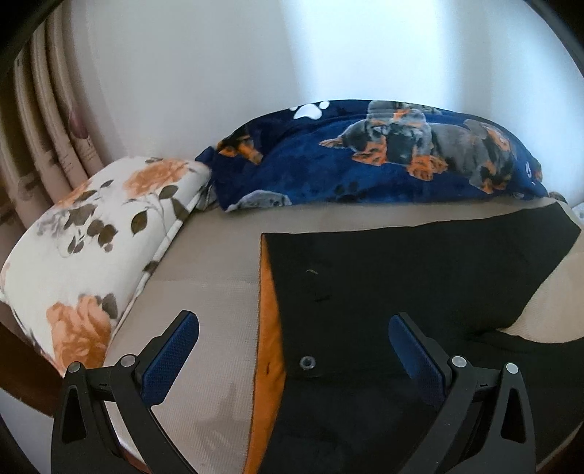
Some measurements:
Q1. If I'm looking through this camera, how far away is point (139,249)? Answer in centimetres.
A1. 35.1

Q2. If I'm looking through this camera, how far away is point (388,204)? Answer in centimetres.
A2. 39.2

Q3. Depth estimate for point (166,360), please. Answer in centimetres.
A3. 7.2

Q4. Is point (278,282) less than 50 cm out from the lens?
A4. Yes.

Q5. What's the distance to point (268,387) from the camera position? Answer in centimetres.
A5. 19.5

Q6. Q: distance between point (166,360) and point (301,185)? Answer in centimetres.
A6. 36.2

